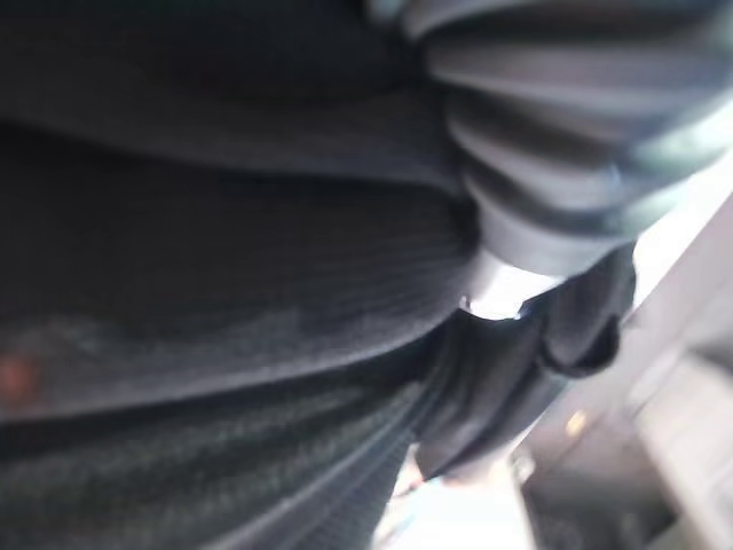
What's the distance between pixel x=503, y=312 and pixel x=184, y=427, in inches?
3.2 in
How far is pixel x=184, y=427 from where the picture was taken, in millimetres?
75 mm
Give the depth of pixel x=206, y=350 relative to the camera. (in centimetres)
6.1 cm
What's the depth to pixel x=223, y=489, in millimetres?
73 mm
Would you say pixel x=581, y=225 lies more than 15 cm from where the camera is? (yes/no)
no
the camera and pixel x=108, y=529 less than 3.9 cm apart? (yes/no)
no
